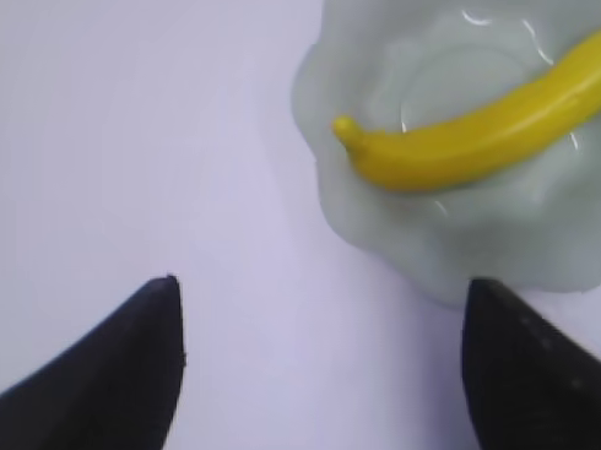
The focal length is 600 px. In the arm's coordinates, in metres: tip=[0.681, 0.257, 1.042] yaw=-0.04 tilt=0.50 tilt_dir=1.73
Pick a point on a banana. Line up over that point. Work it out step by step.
Banana: at (455, 151)
Going straight down, the gripper lands at: (358, 265)
Gap right in the picture ≈ 0.055 m
Gap up in the picture ≈ 0.066 m
Picture right, in the arm's axes = (cos(yaw), sin(yaw)) = (cos(-0.04), sin(-0.04)) = (0.999, -0.040)
Picture up, in the arm's axes = (-sin(yaw), cos(yaw)) = (0.040, 0.999)
Move = gap right * picture right + gap up * picture up = 0.055 * (0.999, -0.040) + 0.066 * (0.040, 0.999) = (0.058, 0.064) m
New position = tip + move = (0.681, 0.257) + (0.058, 0.064) = (0.739, 0.321) m
Length of the move = sqrt(0.058^2 + 0.064^2) = 0.086 m
Lined up already (within 0.02 m)? 0.086 >= 0.02, so no
